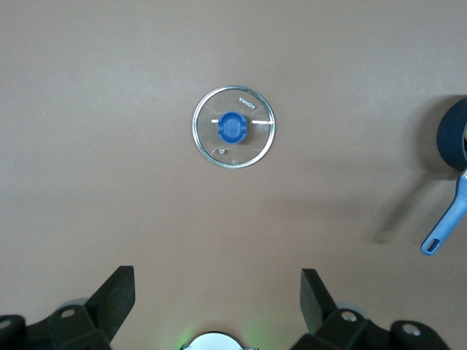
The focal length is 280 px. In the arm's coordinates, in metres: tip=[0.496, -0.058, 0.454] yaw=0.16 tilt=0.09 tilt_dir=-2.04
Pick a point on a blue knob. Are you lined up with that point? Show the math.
Blue knob: pixel (232, 123)
Spot straight below the gripper: (242, 172)
Error right in the picture ≈ -0.016 m
Error up in the picture ≈ 0.104 m
Picture right, in the arm's axes = (cos(yaw), sin(yaw)) = (cos(0.16), sin(0.16)) = (0.987, 0.159)
Picture up, in the arm's axes = (-sin(yaw), cos(yaw)) = (-0.159, 0.987)
Move = error right × picture right + error up × picture up = -0.016 × (0.987, 0.159) + 0.104 × (-0.159, 0.987) = (-0.032, 0.100) m
Goal = tip + move = (0.496, -0.058) + (-0.032, 0.100) = (0.464, 0.042) m
Distance to move = √((-0.032)² + 0.100²) = 0.105 m
Lined up (within 0.02 m)? 0.105 ≥ 0.02, so no
